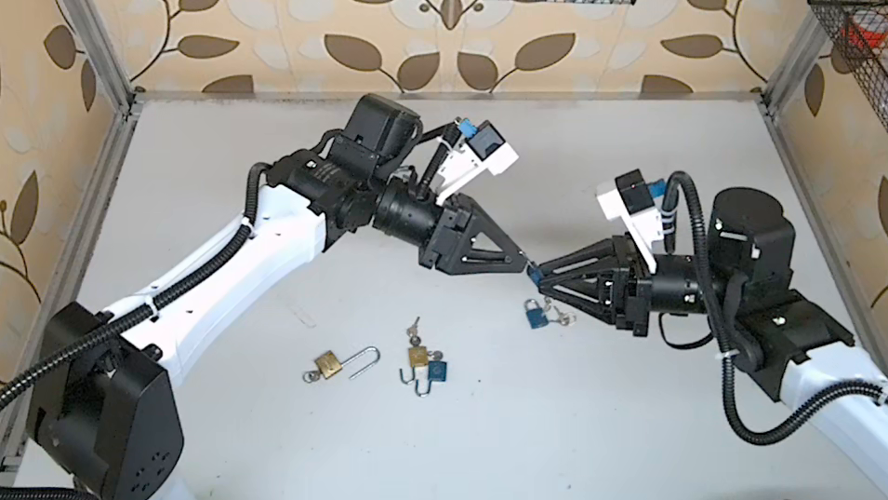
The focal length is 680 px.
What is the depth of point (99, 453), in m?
0.448
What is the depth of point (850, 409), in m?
0.510
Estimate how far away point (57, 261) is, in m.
1.075
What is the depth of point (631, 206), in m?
0.637
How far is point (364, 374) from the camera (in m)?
0.909
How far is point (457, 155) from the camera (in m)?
0.669
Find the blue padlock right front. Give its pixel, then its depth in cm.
(535, 317), 95.3 cm
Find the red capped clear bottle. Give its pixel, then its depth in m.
(868, 29), 0.891 m
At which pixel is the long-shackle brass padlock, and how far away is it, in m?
(327, 364), 0.910 m
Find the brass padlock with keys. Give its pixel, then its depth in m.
(417, 355), 0.915 m
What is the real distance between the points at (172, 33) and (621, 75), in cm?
79.4
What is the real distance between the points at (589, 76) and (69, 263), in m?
0.929
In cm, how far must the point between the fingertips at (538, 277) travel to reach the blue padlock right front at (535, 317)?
27.8
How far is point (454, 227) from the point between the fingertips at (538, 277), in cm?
11.5
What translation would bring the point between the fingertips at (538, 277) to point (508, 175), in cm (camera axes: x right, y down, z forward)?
-3.6, -10.5, -3.5
